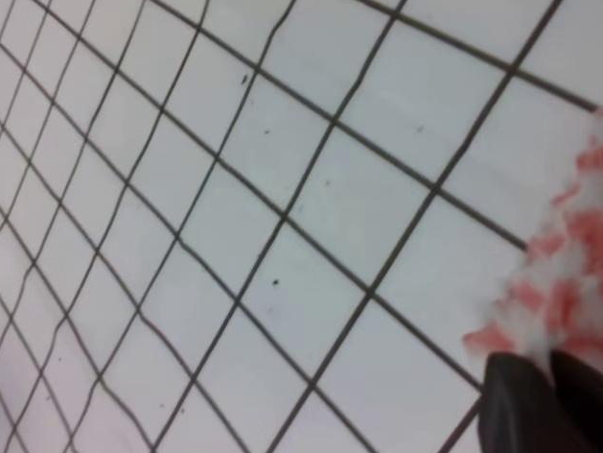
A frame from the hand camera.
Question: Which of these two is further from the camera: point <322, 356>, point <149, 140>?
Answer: point <149, 140>

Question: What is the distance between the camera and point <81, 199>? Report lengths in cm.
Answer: approx. 30.4 cm

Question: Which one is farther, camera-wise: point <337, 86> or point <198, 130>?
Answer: point <198, 130>

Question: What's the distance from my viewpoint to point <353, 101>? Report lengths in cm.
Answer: approx. 20.6 cm

